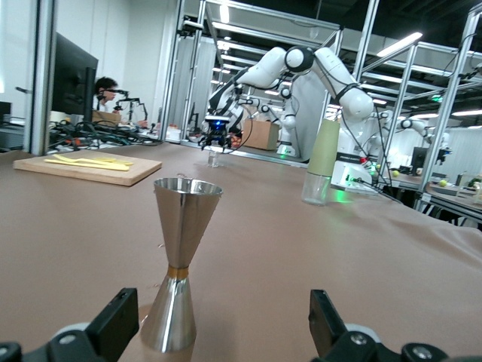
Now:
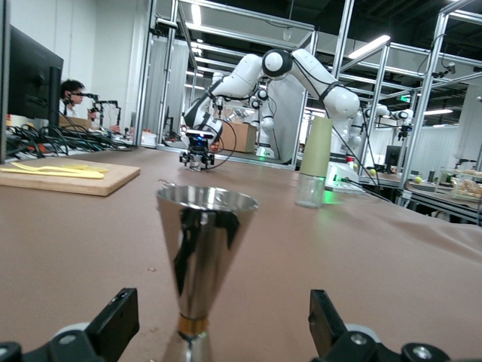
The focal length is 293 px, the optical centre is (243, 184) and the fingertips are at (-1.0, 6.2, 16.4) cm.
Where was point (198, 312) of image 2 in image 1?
[181, 263]
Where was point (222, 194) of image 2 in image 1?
[202, 184]
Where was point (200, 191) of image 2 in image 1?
[187, 182]
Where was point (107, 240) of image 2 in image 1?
[128, 222]
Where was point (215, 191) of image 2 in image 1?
[197, 182]
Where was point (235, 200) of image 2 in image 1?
[209, 188]
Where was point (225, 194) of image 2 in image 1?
[206, 183]
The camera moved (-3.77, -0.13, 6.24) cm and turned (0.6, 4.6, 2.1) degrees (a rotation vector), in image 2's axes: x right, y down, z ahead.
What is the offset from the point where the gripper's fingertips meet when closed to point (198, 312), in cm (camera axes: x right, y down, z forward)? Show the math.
Same point in image 1: (181, 263)
Lens distortion: small
Without the rotation = (181, 263) rotated by (-0.6, -4.6, -2.1) degrees = (159, 271)
Disparity in y = 271 - 312 = -41 px
Pixels from centre = 271 - 184 = 87 px
Depth = (focal length × move down - pixels from centre × move ahead) / disparity = (293 × (-0.13) - 87 × 6.24) / (-41) = (-38.09 - 542.88) / (-41) = -580.97 / (-41) = 14.2 cm
Right of the camera = (x - centre x) × depth / focal length = (198 - 243) × 14.2 / 293 = -2.2 cm
Down from the camera = (y - centre y) × depth / focal length = (312 - 184) × 14.2 / 293 = 6.2 cm
From the fingertips = (right, down, depth) - fingertips = (-2.2, 6.2, 14.2) - (-1.0, 6.2, 16.4) = (-1.2, 0.0, -2.2) cm
Would closing now pinch that exact spot? yes
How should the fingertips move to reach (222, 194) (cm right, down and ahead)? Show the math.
Same point in image 1: (202, 184)
Lens distortion: small
Without the rotation = (202, 184) rotated by (-0.6, -4.6, -2.1) degrees = (178, 189)
Disparity in x = 178 - 222 = -44 px
Pixels from centre = 178 - 243 = -65 px
Depth = (focal length × move right - pixels from centre × move ahead) / disparity = (293 × (-3.77) - (-65) × 6.24) / (-44) = (-1104.61 - (-405.6)) / (-44) = -699.01 / (-44) = 15.9 cm
Right of the camera = (x - centre x) × depth / focal length = (222 - 243) × 15.9 / 293 = -1.1 cm
Down from the camera = (y - centre y) × depth / focal length = (194 - 184) × 15.9 / 293 = 0.5 cm
From the fingertips = (right, down, depth) - fingertips = (-1.1, 0.5, 15.9) - (-1.0, 6.2, 16.4) = (-0.1, -5.7, -0.5) cm
Would closing now pinch that exact spot? no
